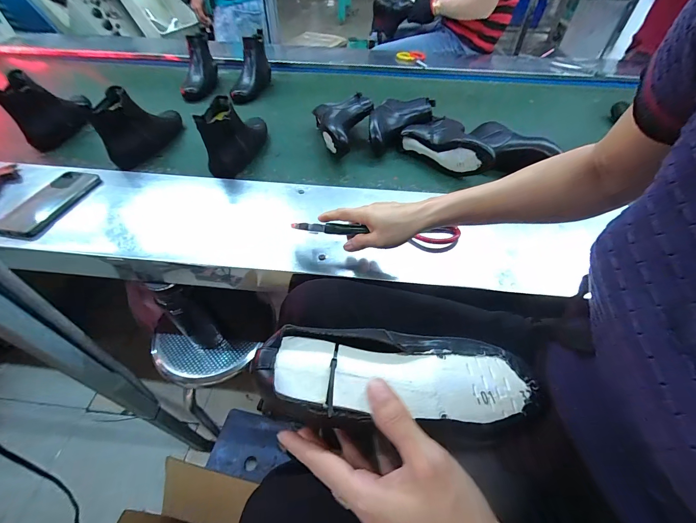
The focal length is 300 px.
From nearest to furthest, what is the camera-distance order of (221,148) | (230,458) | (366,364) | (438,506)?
(438,506)
(366,364)
(221,148)
(230,458)

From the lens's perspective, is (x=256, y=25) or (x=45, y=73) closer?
(x=45, y=73)

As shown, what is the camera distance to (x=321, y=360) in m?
0.25

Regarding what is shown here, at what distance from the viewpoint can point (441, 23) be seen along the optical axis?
4.121 ft

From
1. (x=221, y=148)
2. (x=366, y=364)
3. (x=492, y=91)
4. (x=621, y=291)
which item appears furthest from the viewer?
(x=492, y=91)

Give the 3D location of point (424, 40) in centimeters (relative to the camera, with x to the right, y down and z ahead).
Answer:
(32.1, -93.2, 126.8)

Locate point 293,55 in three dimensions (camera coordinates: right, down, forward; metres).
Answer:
(-0.204, -0.771, 1.130)

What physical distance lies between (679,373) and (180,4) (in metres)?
2.40

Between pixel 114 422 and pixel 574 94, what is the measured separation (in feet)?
6.22

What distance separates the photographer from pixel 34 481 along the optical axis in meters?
0.85

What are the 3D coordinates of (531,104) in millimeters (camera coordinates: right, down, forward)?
(608, -520, 998)

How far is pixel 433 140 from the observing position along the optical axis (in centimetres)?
69.0

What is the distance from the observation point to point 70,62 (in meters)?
1.18

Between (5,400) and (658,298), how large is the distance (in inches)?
66.58

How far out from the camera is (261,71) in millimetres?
1080

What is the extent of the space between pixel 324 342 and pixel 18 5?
2.56 metres

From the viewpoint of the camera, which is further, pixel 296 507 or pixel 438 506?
pixel 296 507

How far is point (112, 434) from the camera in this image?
0.97 metres

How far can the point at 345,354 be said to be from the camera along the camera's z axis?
10.01 inches

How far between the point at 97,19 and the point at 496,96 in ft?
6.27

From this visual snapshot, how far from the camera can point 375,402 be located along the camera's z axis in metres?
0.20

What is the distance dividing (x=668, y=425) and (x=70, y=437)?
4.430 feet

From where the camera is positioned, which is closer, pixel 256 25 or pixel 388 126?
pixel 388 126
